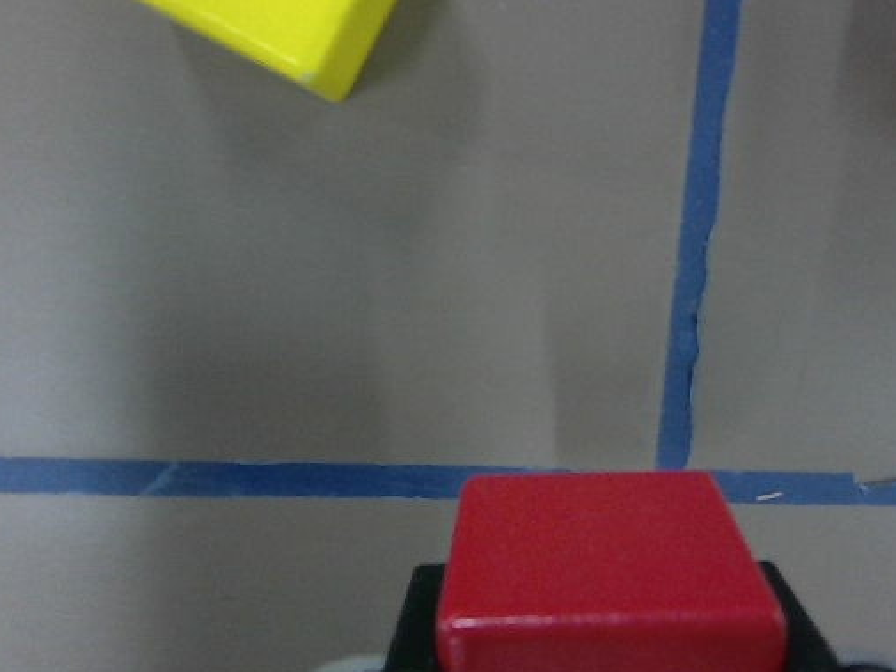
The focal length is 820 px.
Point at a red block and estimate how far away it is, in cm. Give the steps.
Position in the image: (613, 610)
Endpoints: (440, 604), (778, 604)
Size in pixels = 778 - 440 = 338 px
Actual size ≈ 5.1 cm
Depth = focal length × actual size / size in pixels = 820 × 5.1 / 338 = 12.4 cm
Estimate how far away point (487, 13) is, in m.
0.210
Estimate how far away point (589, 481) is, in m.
0.163
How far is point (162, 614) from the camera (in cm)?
22.6
